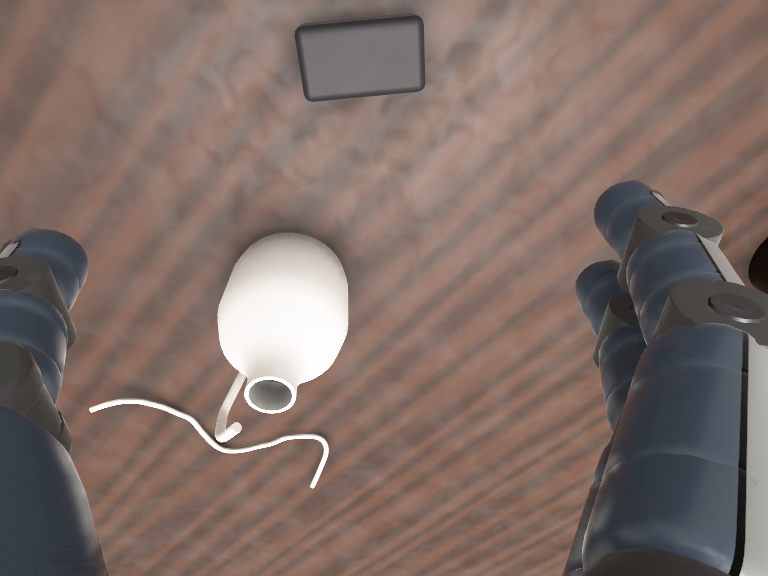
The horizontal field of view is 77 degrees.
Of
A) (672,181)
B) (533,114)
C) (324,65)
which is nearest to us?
(324,65)

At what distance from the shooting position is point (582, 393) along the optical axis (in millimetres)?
584

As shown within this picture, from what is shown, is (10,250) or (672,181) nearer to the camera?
(10,250)

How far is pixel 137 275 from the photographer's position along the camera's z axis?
1.509ft

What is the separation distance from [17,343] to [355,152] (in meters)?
0.35

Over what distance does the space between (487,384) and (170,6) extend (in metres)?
0.47

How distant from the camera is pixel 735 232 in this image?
475 millimetres

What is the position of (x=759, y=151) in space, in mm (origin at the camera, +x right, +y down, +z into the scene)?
(334, -122, 432)

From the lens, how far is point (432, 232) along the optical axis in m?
0.46

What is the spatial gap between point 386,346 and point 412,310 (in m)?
0.05

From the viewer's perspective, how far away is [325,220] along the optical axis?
0.44m

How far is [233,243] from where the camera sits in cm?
44.8

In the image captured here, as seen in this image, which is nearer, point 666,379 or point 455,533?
point 666,379

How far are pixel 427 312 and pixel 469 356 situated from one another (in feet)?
0.26

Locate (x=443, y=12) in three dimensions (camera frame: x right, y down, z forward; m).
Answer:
(0.044, -0.203, 0.358)

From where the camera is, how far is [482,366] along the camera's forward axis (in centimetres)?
55.0

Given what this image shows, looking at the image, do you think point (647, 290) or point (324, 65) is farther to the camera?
point (324, 65)

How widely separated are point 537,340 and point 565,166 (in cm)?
19.6

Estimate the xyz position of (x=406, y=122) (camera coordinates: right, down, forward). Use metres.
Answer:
(0.019, -0.136, 0.399)

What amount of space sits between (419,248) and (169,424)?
363 millimetres

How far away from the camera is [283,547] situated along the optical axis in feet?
2.36

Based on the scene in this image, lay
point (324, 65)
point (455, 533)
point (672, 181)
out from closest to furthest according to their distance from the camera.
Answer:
point (324, 65), point (672, 181), point (455, 533)

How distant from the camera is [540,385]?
0.57 meters
